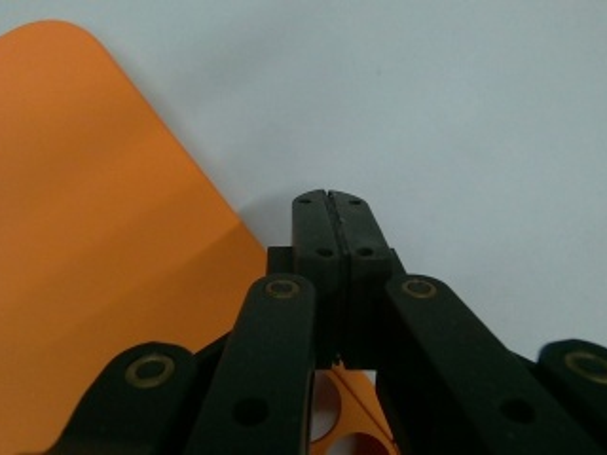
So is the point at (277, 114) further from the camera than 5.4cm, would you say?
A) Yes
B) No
A
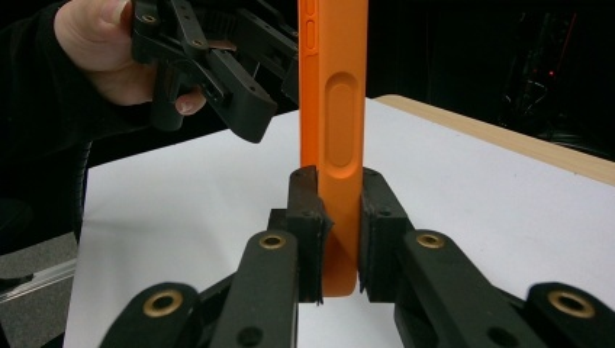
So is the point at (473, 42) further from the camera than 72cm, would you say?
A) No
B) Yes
B
